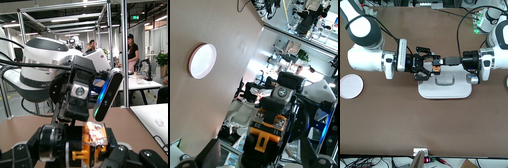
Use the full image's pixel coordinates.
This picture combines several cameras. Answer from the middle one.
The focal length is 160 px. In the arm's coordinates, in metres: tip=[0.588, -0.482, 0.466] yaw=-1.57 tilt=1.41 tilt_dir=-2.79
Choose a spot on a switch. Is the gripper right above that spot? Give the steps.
Switch: pixel (267, 138)
Going straight down, the gripper lands at: (260, 142)
Offset right in the image ≈ 0.009 m
Offset up in the image ≈ 0.049 m
Image right, in the arm's axes = (cos(yaw), sin(yaw)) = (cos(-1.57), sin(-1.57)) = (0.001, -1.000)
Image up, in the arm's axes = (-sin(yaw), cos(yaw)) = (1.000, 0.001)
Move = offset right × image right + offset up × image up = 0.009 × (0.001, -1.000) + 0.049 × (1.000, 0.001) = (0.049, -0.009) m
Target = tip + move = (0.588, -0.482) + (0.049, -0.009) = (0.637, -0.491) m
Distance to move = √(0.049² + (-0.009)²) = 0.050 m
Lined up (within 0.02 m)? 0.050 ≥ 0.02, so no
